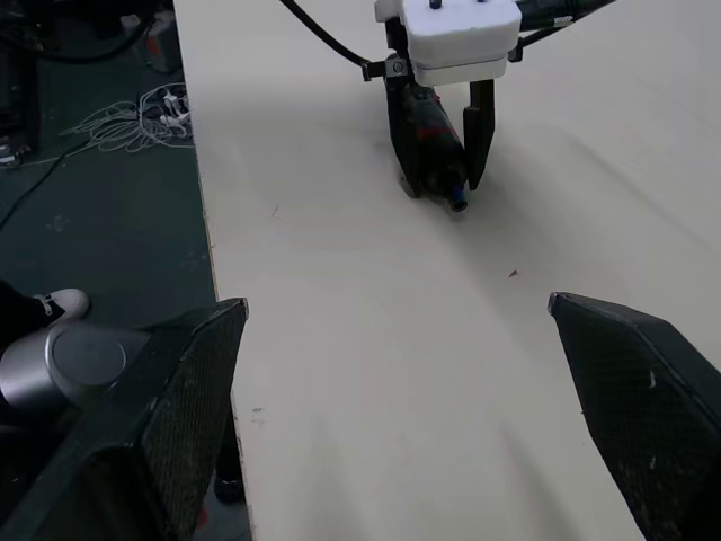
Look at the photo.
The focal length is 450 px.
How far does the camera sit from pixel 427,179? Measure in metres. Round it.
Approximately 0.28 meters.
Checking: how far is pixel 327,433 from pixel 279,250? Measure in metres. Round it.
Approximately 0.11 meters.
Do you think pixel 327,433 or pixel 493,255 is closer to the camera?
Pixel 327,433.
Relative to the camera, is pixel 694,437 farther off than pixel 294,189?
No.
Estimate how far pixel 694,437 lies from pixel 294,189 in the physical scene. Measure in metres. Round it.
Approximately 0.26 meters.
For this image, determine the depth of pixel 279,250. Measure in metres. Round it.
Approximately 0.26 meters.
